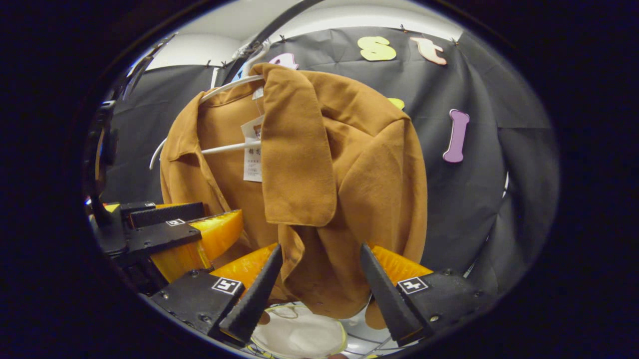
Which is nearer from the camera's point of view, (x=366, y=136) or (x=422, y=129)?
(x=366, y=136)

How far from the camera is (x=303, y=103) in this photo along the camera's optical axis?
117 mm

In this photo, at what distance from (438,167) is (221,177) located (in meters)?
0.80

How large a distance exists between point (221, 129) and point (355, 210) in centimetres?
19.1

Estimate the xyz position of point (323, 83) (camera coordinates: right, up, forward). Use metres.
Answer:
(0.003, 0.115, 0.131)

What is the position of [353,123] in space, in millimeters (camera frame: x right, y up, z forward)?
(29, 61, 133)

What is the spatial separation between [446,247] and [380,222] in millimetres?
973

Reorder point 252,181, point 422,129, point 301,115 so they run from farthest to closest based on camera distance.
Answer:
point 422,129 → point 252,181 → point 301,115

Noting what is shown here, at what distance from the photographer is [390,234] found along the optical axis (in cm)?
13.2

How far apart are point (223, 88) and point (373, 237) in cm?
26.5

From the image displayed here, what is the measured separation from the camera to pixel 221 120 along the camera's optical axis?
0.16 m

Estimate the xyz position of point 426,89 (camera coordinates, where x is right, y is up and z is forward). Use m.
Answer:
(0.518, 0.519, 0.519)

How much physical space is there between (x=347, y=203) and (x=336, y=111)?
0.316ft

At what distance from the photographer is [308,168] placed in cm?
12.4

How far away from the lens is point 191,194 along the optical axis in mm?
162

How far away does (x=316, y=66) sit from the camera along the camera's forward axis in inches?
25.02

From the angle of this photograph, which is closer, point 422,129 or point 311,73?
point 311,73

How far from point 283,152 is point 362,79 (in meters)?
0.76

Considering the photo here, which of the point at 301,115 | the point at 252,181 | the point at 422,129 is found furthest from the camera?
the point at 422,129

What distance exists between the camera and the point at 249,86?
15.3 cm

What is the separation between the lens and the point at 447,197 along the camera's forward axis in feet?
2.05

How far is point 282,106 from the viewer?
118 mm

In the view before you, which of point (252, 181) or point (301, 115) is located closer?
point (301, 115)
